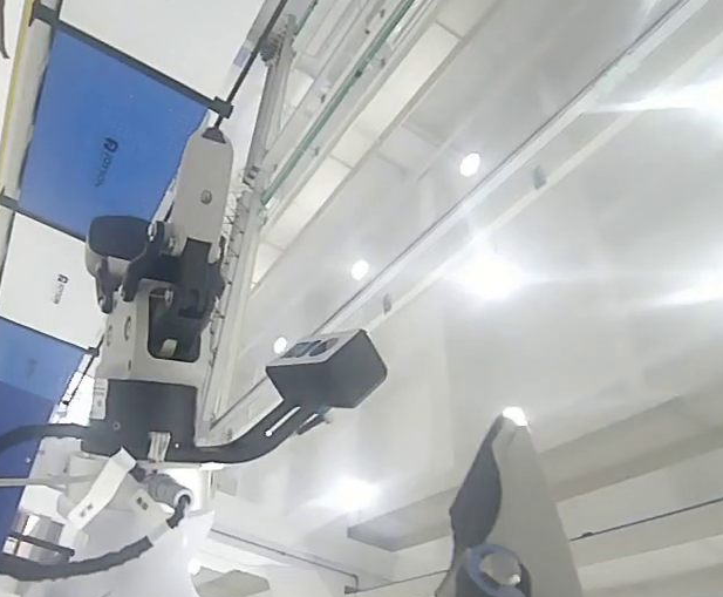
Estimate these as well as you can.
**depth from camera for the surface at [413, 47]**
547.7 centimeters

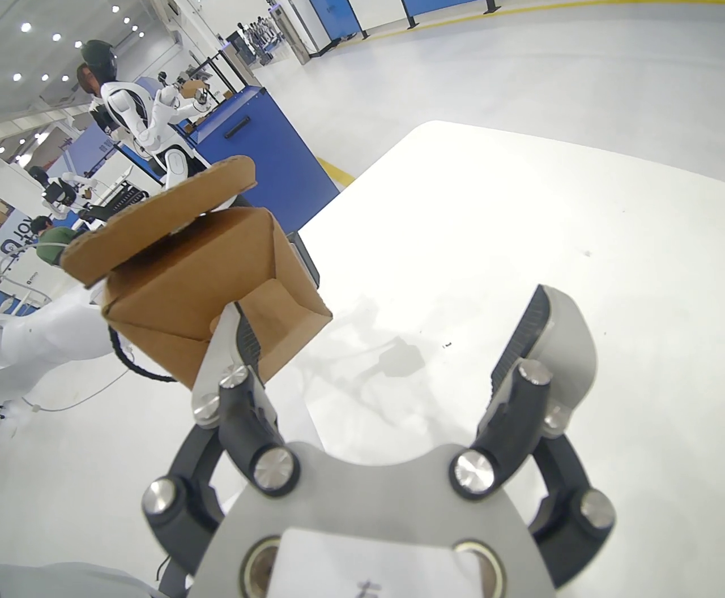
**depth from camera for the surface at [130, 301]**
10.4 centimeters

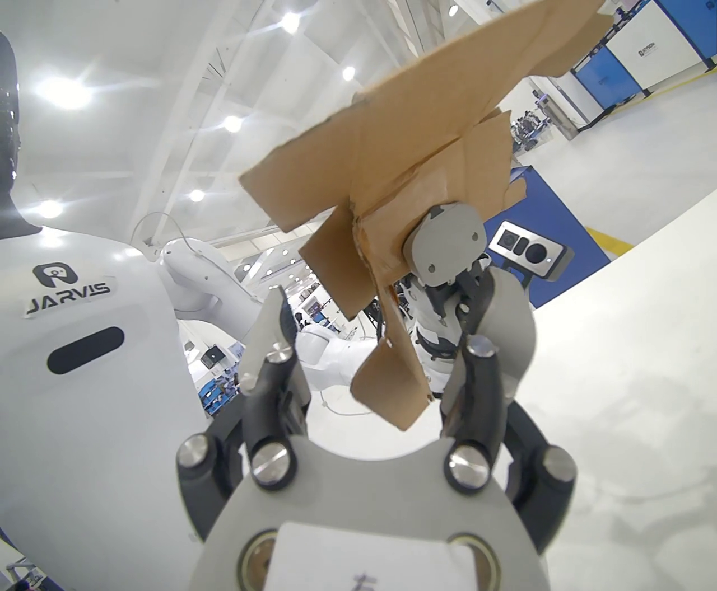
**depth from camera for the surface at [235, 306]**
49.4 centimeters

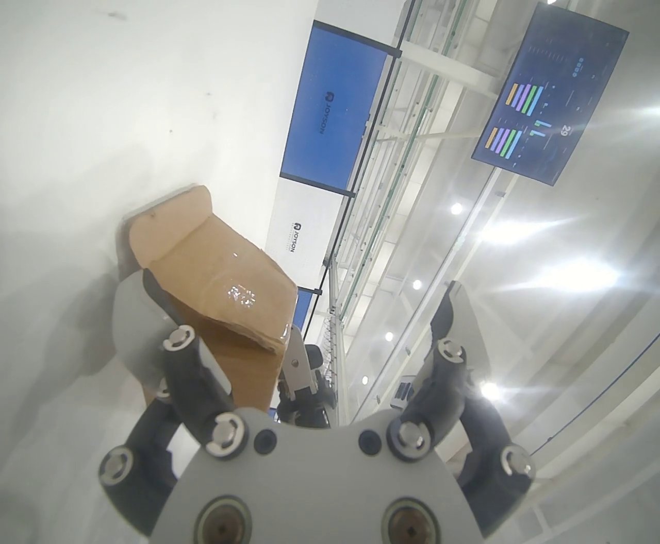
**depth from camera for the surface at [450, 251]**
404.2 centimeters

